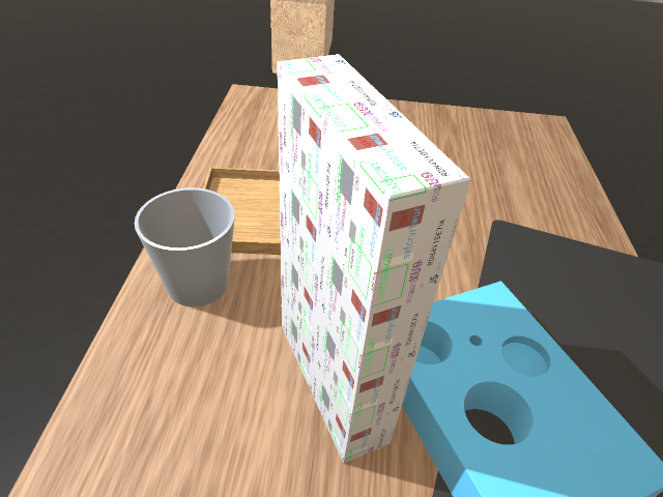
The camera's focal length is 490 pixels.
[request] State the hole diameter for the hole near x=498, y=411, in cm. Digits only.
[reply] 4.9
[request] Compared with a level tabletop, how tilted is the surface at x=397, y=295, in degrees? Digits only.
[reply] 90
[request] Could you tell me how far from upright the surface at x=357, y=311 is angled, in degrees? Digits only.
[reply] 0
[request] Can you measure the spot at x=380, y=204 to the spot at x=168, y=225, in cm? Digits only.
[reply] 30.9
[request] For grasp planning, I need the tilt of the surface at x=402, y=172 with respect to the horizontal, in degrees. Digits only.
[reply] 0
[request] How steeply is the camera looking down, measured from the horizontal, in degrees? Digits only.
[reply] 43
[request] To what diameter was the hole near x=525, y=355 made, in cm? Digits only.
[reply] 3.8
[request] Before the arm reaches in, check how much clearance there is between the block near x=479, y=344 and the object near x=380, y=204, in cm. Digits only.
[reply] 2.4
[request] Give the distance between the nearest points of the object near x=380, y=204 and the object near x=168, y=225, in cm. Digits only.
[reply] 5.7
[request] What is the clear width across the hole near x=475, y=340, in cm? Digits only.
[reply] 1.0
